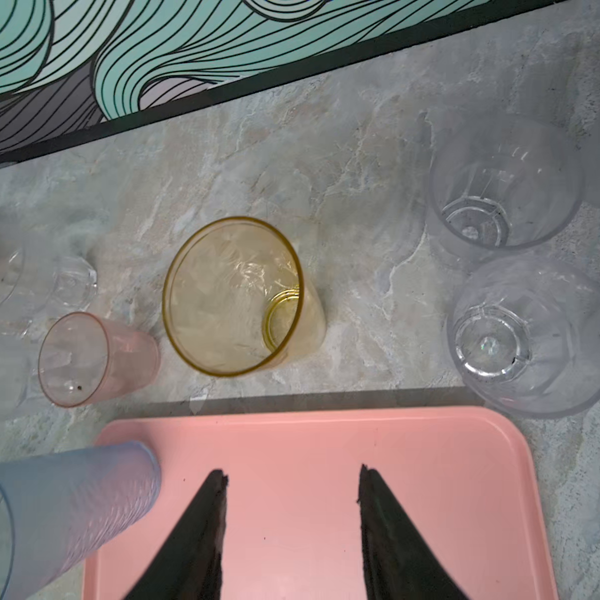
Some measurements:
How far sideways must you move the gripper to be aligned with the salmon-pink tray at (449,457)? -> 123 millimeters right, approximately.
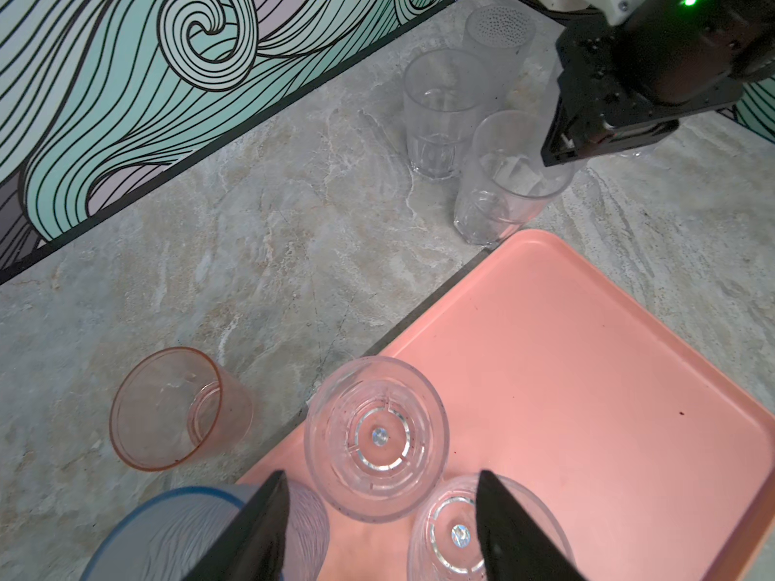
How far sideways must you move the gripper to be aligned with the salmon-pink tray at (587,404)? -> 174 millimeters right, approximately.
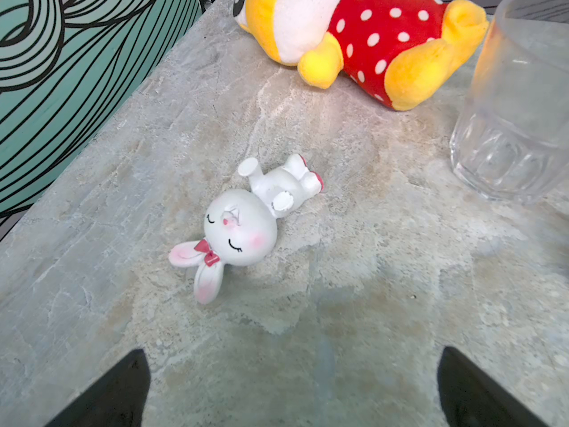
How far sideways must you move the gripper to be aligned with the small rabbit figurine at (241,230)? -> 25 millimeters left, approximately.
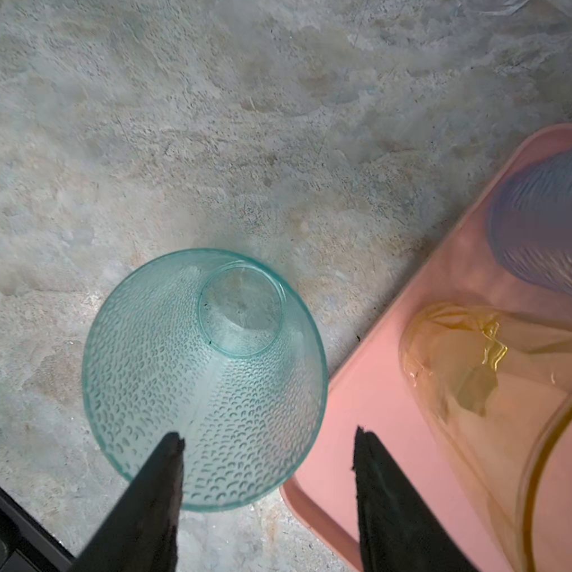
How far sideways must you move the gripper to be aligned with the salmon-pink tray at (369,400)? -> 64 millimeters right, approximately.
